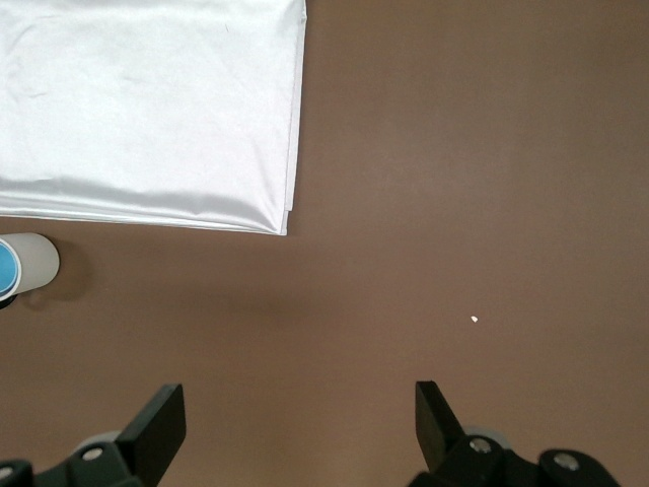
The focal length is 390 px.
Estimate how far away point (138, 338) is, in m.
0.63
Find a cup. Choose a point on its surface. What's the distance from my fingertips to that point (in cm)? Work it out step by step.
Where the fingertips would meet: at (300, 388), depth: about 16.4 cm
Cup: at (30, 261), depth: about 55.5 cm
Ahead = object depth - fingertip depth = 55.5 - 16.4 = 39.1 cm
Right of the fingertips: about -41.2 cm
Down from the fingertips: about -3.7 cm
Total distance = sqrt(ahead^2 + right^2 + down^2) = sqrt(39.1^2 + (-41.2)^2 + (-3.7)^2) = 56.9 cm
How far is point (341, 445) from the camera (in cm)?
63.5
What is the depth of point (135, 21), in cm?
57.3
